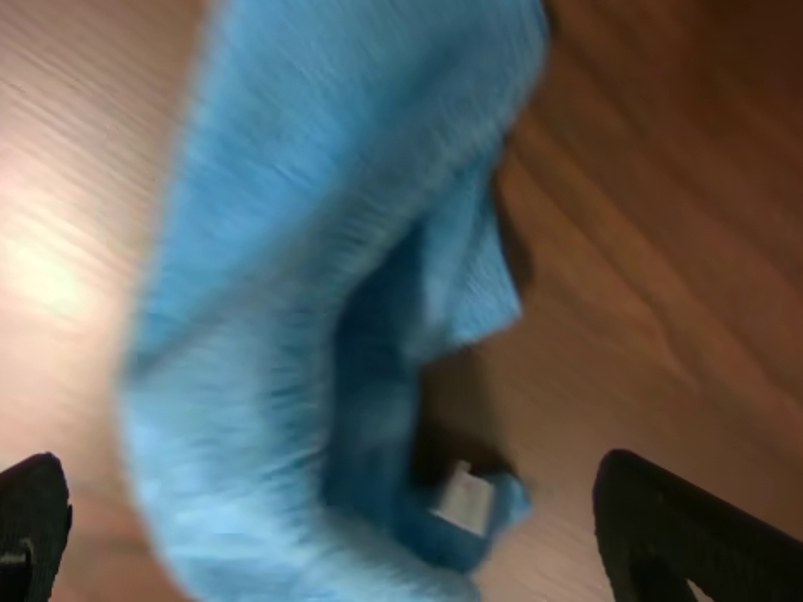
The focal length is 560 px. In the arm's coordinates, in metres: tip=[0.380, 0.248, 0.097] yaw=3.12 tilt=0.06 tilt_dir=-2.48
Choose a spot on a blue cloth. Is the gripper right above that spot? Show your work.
Blue cloth: pixel (329, 276)
Spot straight below the gripper: (311, 313)
Gap right in the image ≈ 0.006 m
Gap up in the image ≈ 0.009 m
Image right, in the arm's axes = (cos(yaw), sin(yaw)) = (cos(3.12), sin(3.12)) = (-1.000, 0.022)
Image up, in the arm's axes = (-sin(yaw), cos(yaw)) = (-0.022, -1.000)
Move = gap right * image right + gap up * image up = 0.006 * (-1.000, 0.022) + 0.009 * (-0.022, -1.000) = (-0.006, -0.009) m
Goal = tip + move = (0.380, 0.248) + (-0.006, -0.009) = (0.374, 0.239) m
Length of the move = sqrt((-0.006)^2 + (-0.009)^2) = 0.011 m
Lined up (within 0.02 m)? 0.011 < 0.02, so yes
